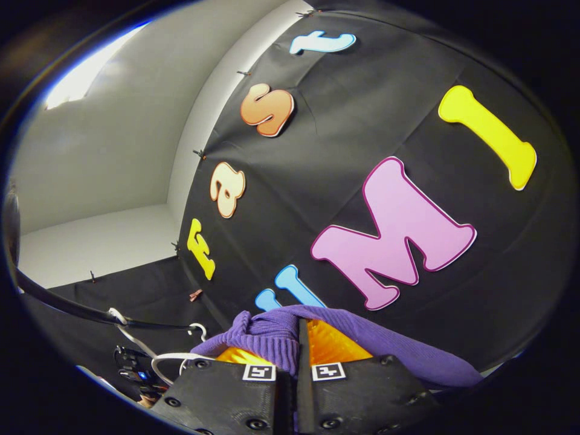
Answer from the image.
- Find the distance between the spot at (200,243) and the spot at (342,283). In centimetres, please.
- 77.8 centimetres
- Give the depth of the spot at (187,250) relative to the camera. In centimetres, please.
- 107.5 centimetres
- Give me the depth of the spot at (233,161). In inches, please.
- 27.5 inches
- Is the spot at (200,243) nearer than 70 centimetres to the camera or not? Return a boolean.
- false
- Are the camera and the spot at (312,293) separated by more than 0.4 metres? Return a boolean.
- true
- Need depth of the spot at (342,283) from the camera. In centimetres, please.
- 47.1 centimetres
